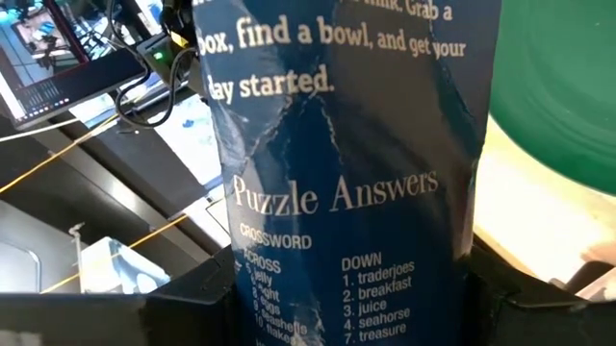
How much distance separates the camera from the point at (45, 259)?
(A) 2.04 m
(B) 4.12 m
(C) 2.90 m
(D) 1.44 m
(C)
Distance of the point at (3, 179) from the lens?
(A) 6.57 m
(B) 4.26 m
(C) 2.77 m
(C)
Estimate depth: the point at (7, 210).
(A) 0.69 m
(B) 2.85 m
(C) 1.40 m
(B)
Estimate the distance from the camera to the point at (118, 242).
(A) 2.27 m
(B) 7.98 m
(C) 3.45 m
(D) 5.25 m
(C)
